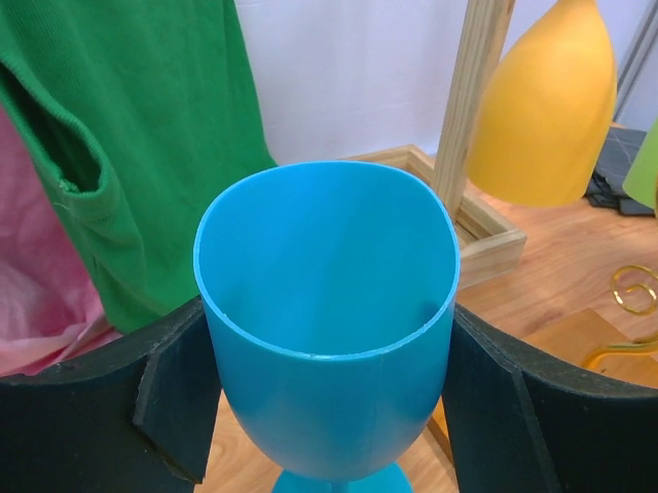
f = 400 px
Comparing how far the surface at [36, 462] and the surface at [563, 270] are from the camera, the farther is the surface at [563, 270].
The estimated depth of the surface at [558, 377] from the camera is 75 mm.
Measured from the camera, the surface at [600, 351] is 275 mm away.
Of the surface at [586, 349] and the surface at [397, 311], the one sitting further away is the surface at [586, 349].
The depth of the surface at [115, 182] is 202 mm.
